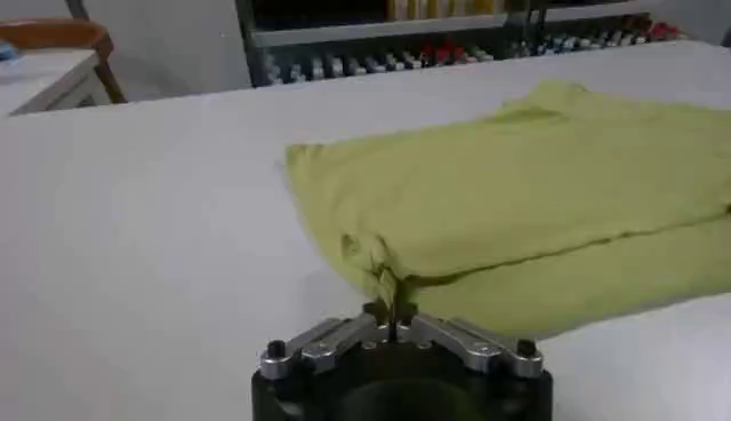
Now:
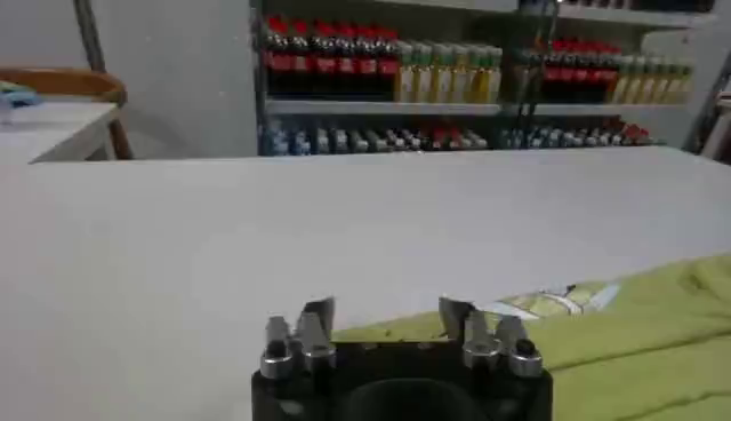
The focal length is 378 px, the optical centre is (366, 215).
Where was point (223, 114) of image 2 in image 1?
[216, 54]
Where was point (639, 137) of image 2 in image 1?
[666, 36]
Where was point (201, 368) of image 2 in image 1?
[170, 290]
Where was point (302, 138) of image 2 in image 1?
[296, 72]
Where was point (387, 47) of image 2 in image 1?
out of view
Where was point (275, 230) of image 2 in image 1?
[249, 160]
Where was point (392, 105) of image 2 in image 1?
[388, 26]
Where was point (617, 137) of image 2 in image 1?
[641, 39]
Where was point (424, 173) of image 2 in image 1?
[408, 91]
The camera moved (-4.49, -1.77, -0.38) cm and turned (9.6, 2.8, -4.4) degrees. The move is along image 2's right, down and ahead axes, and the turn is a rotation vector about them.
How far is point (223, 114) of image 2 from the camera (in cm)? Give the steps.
Same point in image 1: (216, 54)
Lens distortion: small
Corrected for the turn = (216, 54) rotated by (-9.6, -2.8, 4.4) degrees = (214, 111)
Shift in x = 214 - 223 = -9 px, too small to triangulate
Depth: about 174.2 cm
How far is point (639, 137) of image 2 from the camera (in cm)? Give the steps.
Same point in image 1: (666, 36)
Lens distortion: small
Corrected for the turn = (666, 36) rotated by (-9.6, -2.8, 4.4) degrees = (631, 133)
Shift in x = 631 - 639 = -8 px, too small to triangulate
Depth: about 173.9 cm
